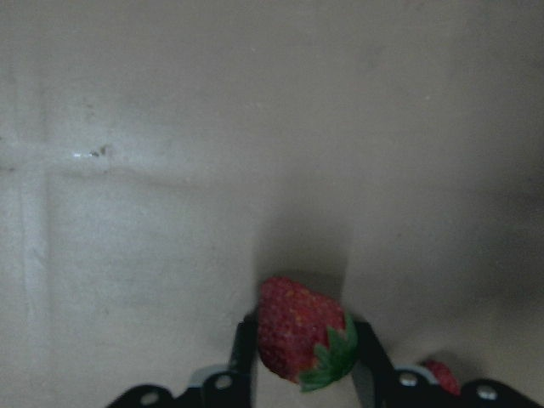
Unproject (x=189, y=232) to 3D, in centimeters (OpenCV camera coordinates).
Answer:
(-3.0, 1.0, 14.2)

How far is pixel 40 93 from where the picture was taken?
131 millimetres

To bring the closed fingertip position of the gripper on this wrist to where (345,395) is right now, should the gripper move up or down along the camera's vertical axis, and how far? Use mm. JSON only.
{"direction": "down", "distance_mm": 19}

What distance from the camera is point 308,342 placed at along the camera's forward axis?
0.410ft

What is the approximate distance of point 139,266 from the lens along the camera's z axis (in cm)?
14.7

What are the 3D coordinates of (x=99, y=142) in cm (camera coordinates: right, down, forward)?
(-5.9, -2.2, 13.5)

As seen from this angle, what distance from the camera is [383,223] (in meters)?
0.14

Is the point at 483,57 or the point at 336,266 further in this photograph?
the point at 336,266

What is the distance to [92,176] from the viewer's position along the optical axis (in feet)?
0.45

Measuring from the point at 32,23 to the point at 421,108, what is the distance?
5.03 inches

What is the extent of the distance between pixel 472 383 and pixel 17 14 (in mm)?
176

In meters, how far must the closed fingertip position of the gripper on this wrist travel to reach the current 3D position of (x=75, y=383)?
0.10

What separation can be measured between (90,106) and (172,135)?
0.094ft

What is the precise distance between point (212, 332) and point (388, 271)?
71 millimetres

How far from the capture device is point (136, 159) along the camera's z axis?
13.6 cm

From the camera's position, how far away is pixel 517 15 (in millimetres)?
120

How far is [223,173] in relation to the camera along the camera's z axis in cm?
13.6

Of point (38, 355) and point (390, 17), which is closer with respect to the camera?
point (390, 17)

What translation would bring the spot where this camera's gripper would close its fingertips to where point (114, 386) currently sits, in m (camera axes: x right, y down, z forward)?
(-0.077, 0.016, 0.001)

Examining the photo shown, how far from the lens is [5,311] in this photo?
0.15 m

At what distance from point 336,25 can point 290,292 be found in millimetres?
88

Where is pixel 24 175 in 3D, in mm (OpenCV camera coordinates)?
(-88, -11, 139)

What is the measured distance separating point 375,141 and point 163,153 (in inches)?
2.82

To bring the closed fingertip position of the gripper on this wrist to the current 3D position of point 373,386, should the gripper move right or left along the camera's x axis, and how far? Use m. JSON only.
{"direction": "right", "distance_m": 0.019}
